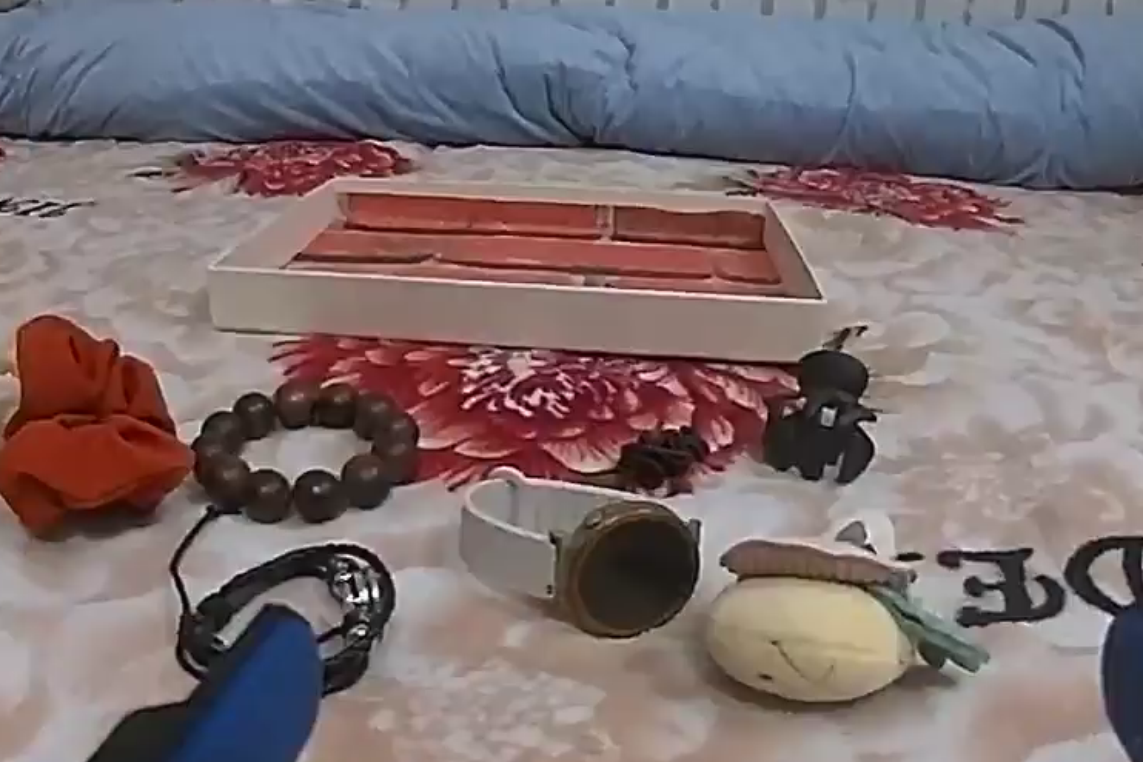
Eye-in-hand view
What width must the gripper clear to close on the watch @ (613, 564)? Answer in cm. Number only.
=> 7.5
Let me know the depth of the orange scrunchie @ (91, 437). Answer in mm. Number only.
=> 270
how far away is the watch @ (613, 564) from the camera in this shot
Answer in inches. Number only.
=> 10.8
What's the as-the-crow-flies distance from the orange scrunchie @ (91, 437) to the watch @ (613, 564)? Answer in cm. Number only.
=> 18.3
